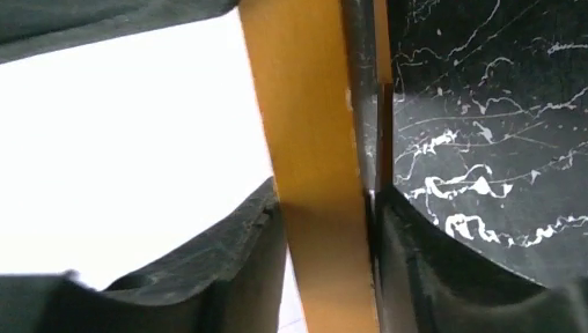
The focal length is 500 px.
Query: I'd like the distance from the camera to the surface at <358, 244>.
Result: Around 4.9in
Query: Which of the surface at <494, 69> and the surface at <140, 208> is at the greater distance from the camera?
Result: The surface at <140, 208>
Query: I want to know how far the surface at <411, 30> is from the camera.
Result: Around 15.3in
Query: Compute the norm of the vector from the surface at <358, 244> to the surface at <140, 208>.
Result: Around 19.8in
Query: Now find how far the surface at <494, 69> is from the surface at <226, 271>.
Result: Around 11.2in
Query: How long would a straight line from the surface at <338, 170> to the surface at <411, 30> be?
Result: Around 12.2in
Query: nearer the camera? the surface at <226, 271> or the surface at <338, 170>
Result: The surface at <226, 271>
